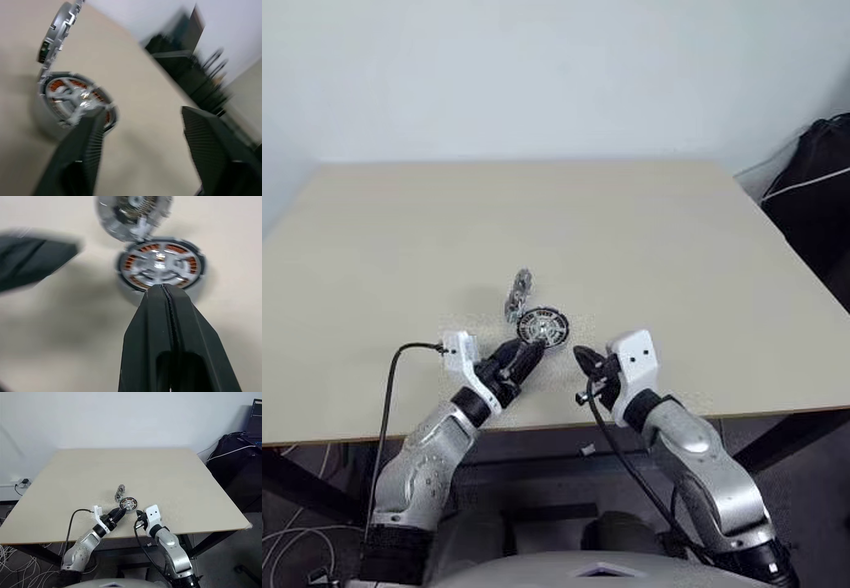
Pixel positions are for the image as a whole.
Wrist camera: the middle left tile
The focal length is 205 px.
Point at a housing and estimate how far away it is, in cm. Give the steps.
Position in the image: (160, 267)
Endpoints: (117, 273), (205, 267)
Size in the image = √((205 - 117)² + (273 - 267)²) = 88 px
Real size ≈ 8.6 cm
Distance = focal length · real size / size in the image = 205 · 8.6 / 88 = 20.0 cm
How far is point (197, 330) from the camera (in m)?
0.065
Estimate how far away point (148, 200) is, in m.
0.221
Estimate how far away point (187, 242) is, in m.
0.225
